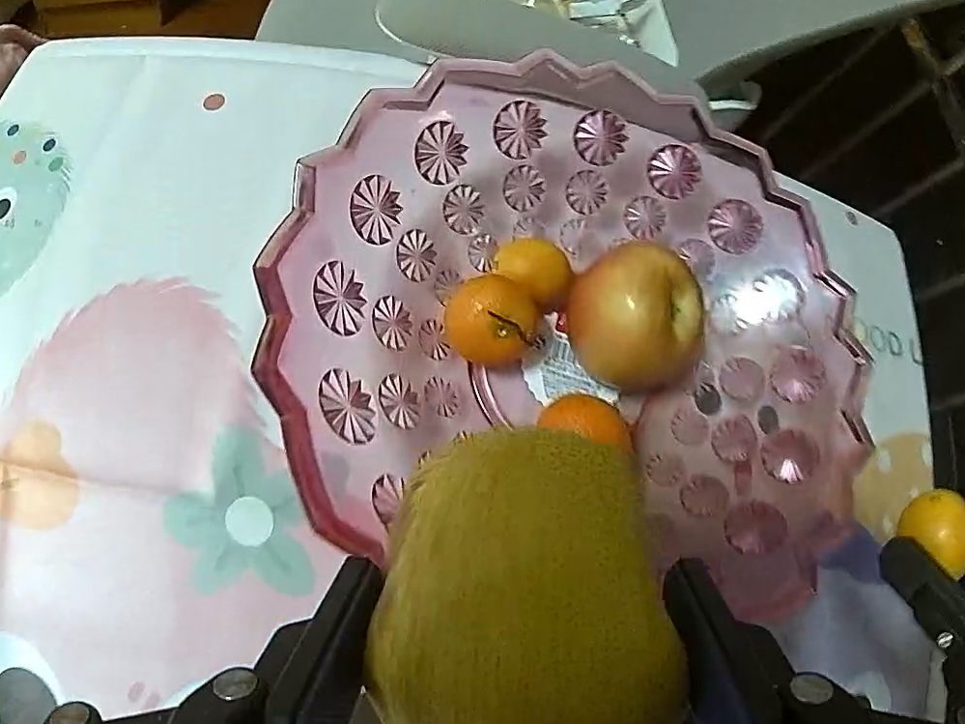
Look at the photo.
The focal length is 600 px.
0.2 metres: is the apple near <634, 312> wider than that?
nope
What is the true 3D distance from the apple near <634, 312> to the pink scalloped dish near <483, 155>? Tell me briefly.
0.102 metres or so.
